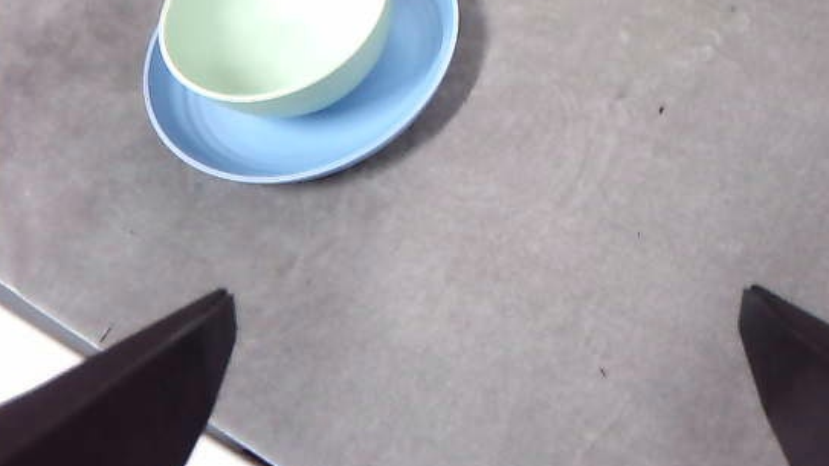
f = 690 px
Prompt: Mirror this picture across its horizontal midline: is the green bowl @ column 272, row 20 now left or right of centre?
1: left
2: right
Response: 1

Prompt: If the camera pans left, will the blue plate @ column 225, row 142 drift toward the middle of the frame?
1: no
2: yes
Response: 2

